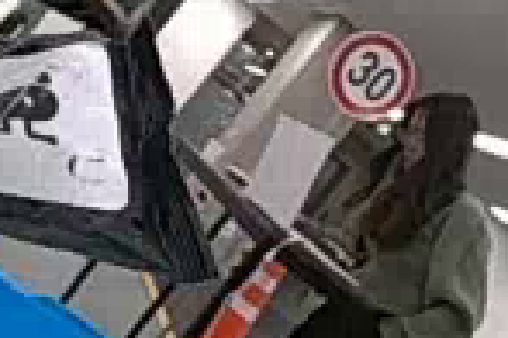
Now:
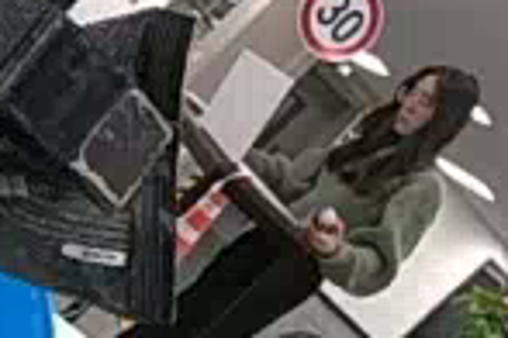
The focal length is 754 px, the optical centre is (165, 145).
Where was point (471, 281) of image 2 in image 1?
out of view
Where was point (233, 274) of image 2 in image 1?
out of view
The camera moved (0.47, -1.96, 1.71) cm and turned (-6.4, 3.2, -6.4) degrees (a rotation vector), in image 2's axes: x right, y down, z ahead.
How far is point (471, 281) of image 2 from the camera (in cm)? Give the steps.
Same point in image 1: out of view, so can't triangulate
Depth ~ 662.8 cm
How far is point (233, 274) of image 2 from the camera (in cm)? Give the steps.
Same point in image 1: out of view, so can't triangulate
Depth ~ 188.4 cm
